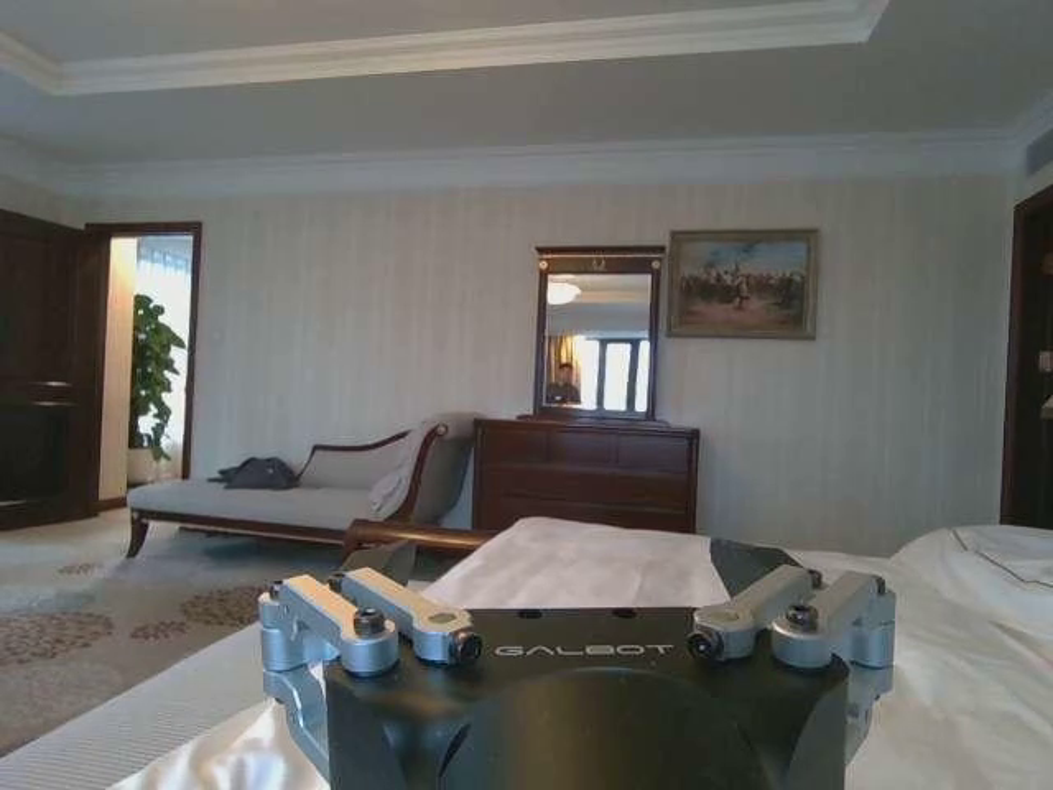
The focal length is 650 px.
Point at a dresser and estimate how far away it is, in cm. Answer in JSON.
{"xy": [584, 471], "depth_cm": 321.1}
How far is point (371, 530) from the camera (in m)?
1.902
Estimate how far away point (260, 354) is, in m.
4.060
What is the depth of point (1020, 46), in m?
2.530
